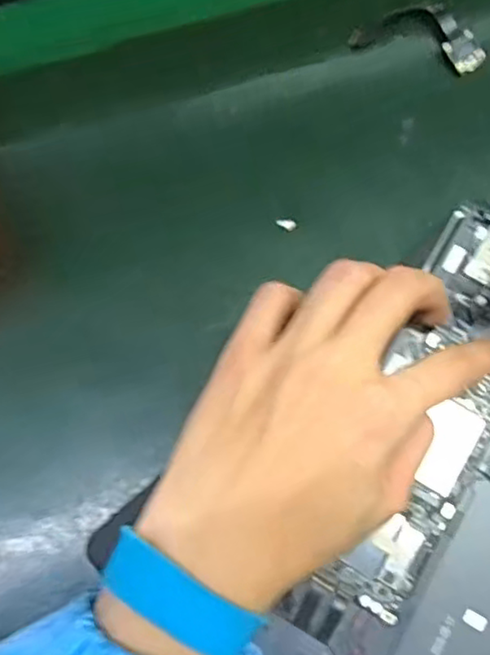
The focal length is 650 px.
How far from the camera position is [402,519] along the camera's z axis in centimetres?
27.3

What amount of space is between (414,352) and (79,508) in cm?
17.0

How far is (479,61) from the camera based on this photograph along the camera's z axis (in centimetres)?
35.3

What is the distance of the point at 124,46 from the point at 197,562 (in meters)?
0.282

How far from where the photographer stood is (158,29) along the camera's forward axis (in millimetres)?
369

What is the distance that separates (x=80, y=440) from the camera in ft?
1.026

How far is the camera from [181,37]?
0.365m

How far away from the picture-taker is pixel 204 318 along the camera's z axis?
33.2 centimetres

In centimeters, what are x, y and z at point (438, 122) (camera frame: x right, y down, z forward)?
(10.8, -11.3, 34.8)

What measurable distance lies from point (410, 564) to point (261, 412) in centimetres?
9.8

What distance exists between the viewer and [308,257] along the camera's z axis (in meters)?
0.331

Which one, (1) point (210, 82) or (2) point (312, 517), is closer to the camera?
(2) point (312, 517)

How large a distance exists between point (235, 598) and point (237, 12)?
0.979ft

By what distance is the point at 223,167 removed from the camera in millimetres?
351

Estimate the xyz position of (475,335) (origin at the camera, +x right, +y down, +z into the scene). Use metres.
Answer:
(0.109, 0.004, 0.293)

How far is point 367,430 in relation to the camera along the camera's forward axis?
0.752ft

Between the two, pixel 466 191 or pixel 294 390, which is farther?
pixel 466 191

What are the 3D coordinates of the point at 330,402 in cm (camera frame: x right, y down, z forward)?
(3.2, 2.7, 23.1)

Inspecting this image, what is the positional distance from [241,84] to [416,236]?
0.127 meters

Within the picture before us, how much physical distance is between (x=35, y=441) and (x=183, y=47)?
0.223 meters
